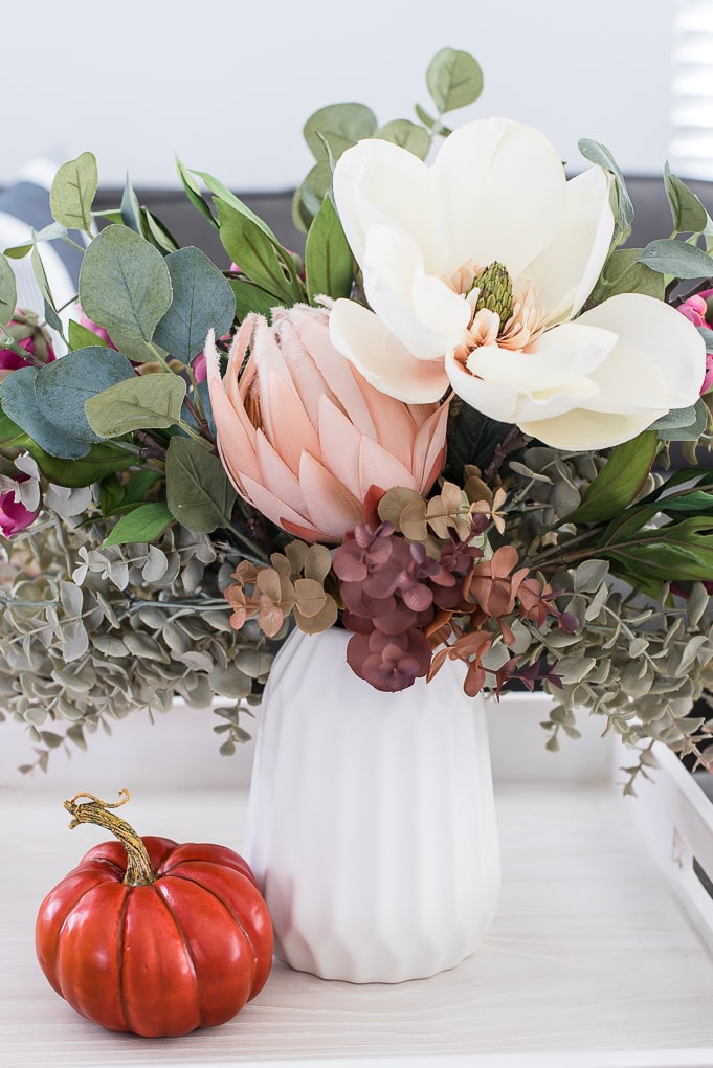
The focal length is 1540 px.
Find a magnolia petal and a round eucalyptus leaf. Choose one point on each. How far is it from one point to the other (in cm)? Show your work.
Magnolia petal: pixel (497, 194), depth ≈ 81.2 cm
Round eucalyptus leaf: pixel (195, 305), depth ≈ 83.4 cm
Difference across the image ≈ 17.1 cm
Depth difference = 83.4 - 81.2 = 2.2 cm
Distance = sqrt(difference across the image^2 + depth difference^2) = sqrt(17.1^2 + 2.2^2) = 17.2 cm
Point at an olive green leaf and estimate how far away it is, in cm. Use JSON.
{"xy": [124, 283], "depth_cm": 79.8}
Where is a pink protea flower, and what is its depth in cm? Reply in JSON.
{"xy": [314, 426], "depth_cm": 81.3}
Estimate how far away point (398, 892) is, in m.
0.912
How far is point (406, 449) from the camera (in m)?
0.819
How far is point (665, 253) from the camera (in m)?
0.821
